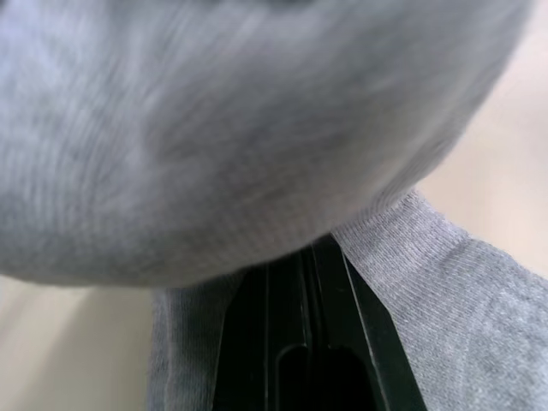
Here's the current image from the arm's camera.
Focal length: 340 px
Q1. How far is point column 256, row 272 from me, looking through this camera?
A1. The estimated depth of point column 256, row 272 from the camera is 6.8 cm.

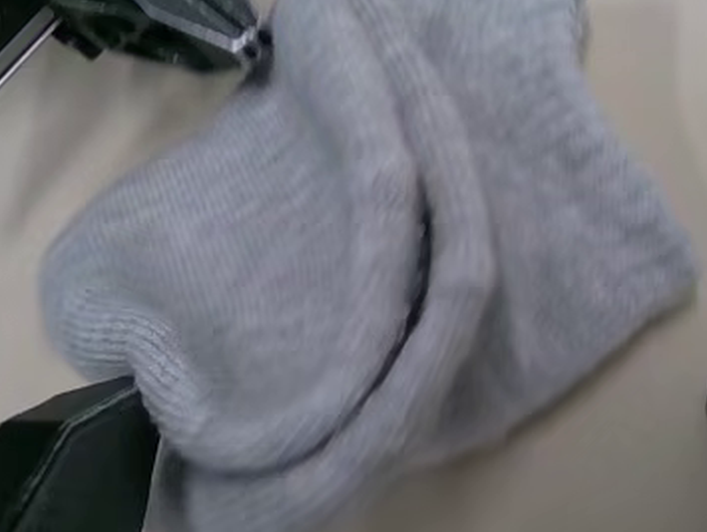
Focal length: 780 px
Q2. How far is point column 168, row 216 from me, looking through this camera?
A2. The estimated depth of point column 168, row 216 from the camera is 12.0 cm.

